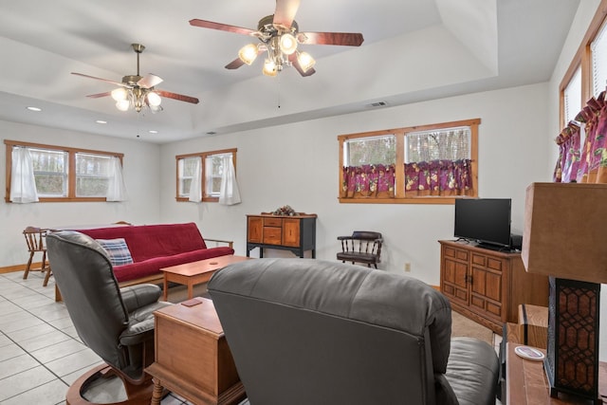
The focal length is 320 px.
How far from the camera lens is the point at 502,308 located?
2920mm

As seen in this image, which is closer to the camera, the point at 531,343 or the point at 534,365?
the point at 534,365

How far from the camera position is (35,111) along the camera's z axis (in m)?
4.80

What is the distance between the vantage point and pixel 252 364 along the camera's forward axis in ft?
3.56

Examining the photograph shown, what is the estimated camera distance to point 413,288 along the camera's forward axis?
0.75 m

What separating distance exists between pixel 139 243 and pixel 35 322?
135 centimetres

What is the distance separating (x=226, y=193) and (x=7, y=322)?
3703 millimetres

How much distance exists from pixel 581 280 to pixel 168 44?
4.42 meters

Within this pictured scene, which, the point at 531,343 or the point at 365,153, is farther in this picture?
the point at 365,153

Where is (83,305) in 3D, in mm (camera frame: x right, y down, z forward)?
(-1181, 556, 1698)

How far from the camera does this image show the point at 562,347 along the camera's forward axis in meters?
0.98

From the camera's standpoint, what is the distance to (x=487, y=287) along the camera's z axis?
10.1ft

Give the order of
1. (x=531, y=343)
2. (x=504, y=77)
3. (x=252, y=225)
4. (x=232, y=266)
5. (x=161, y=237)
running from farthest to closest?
(x=252, y=225) → (x=161, y=237) → (x=504, y=77) → (x=531, y=343) → (x=232, y=266)

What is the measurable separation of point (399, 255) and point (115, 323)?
3620 mm

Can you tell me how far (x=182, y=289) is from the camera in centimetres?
430

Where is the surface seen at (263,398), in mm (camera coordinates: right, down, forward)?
(-145, 705, 1134)

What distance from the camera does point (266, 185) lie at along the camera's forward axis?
591cm

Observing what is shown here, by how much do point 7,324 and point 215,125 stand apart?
4016 mm

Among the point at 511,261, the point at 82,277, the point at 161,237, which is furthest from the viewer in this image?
the point at 161,237

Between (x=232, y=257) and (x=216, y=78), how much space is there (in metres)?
2.86

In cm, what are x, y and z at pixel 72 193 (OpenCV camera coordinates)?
(-454, -17, 620)

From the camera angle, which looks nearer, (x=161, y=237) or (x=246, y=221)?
(x=161, y=237)

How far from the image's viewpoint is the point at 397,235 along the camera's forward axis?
446cm
